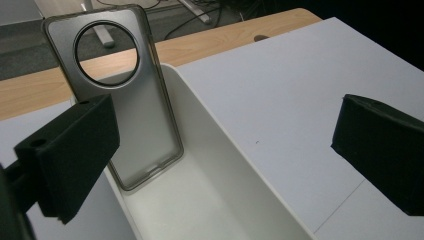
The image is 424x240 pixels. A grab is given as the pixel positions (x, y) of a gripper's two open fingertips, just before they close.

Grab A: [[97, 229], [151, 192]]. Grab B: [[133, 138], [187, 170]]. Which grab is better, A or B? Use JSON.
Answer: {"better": "A", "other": "misses"}

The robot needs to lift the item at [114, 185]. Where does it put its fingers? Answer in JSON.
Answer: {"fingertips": [[108, 218], [141, 199]]}

